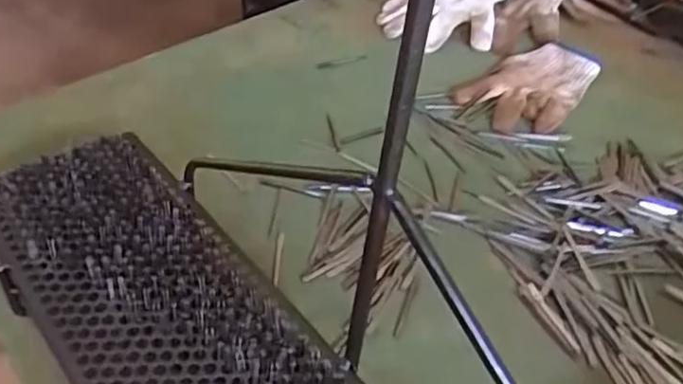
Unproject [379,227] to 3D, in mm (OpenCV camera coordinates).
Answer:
(19, 18, 330)

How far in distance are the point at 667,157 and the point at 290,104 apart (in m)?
0.40

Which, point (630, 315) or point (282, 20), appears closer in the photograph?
point (630, 315)

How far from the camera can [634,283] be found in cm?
57.5

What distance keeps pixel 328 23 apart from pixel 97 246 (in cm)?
55.9

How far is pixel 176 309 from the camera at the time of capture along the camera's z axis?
16.77 inches

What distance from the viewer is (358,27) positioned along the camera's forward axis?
0.89 metres

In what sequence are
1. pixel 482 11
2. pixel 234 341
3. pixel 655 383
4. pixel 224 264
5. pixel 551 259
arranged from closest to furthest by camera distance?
1. pixel 234 341
2. pixel 224 264
3. pixel 655 383
4. pixel 551 259
5. pixel 482 11

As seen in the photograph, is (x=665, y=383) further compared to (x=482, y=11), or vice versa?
(x=482, y=11)

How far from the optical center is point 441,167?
0.67m

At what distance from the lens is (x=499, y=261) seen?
0.59 meters

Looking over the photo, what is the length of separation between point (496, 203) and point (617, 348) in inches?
6.70

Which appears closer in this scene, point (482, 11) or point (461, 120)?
point (461, 120)

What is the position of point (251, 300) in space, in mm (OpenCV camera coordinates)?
(-61, 73, 433)

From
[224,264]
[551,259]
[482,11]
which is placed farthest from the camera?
[482,11]

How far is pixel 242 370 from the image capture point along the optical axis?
1.325 ft

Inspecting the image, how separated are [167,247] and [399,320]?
0.635 ft

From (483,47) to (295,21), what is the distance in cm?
26.2

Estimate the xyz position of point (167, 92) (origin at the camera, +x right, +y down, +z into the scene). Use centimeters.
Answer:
(-20.1, -11.5, 73.6)

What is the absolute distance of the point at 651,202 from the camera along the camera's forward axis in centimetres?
64.3

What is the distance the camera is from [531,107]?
745 mm

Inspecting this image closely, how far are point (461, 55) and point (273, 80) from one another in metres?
0.26

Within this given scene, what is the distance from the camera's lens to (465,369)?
0.48 meters
